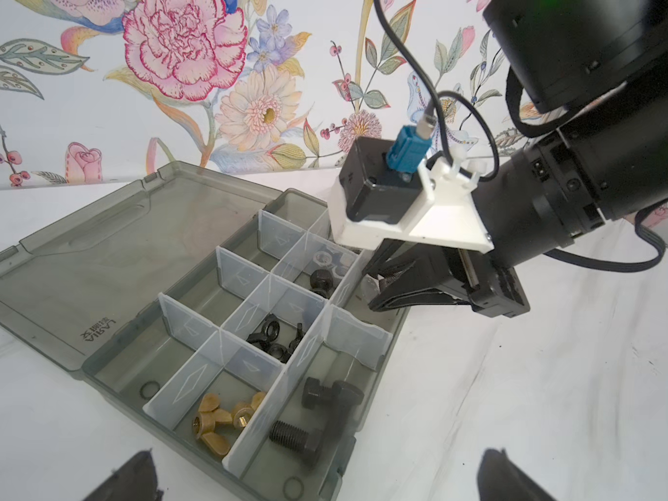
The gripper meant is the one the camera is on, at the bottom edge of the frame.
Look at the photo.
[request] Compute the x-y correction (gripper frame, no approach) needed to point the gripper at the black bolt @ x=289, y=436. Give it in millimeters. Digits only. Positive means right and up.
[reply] (-21, -123)
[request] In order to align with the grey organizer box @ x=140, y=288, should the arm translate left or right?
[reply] left
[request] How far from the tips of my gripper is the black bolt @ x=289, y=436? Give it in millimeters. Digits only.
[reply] 169
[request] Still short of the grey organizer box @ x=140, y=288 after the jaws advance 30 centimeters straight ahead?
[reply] No.
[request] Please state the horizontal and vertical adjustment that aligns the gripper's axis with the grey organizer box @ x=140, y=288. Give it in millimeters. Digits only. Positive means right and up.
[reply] (-184, -72)
